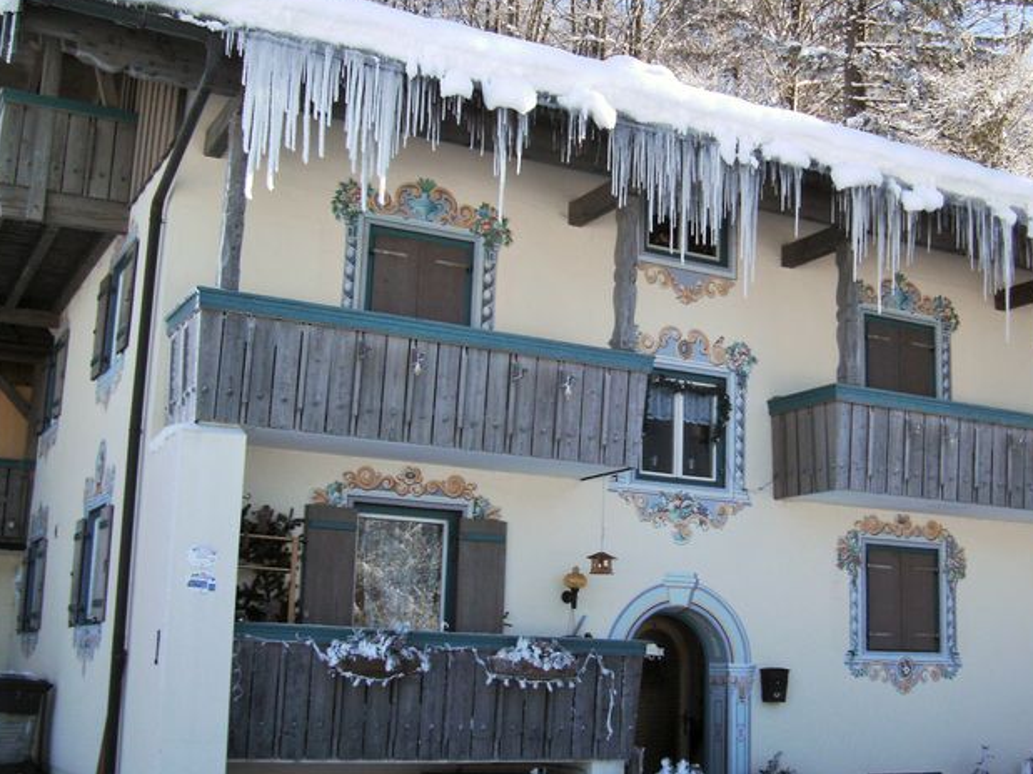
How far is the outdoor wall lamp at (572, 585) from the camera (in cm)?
1355.5
